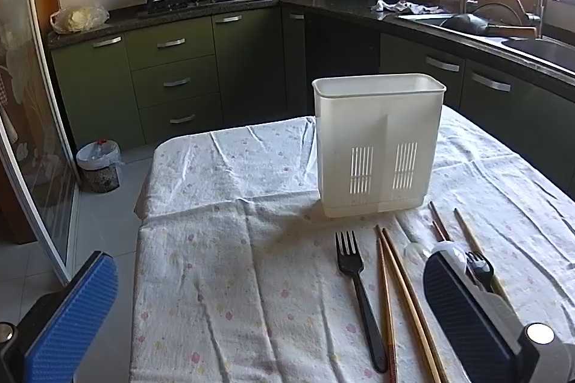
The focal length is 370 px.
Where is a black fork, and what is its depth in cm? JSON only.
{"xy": [358, 292], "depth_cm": 33.5}
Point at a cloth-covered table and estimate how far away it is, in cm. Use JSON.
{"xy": [237, 301], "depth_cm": 34.0}
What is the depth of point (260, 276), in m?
0.367
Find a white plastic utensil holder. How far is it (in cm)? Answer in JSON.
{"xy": [379, 144], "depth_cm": 39.1}
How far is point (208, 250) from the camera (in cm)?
40.9
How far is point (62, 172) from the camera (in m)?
1.580
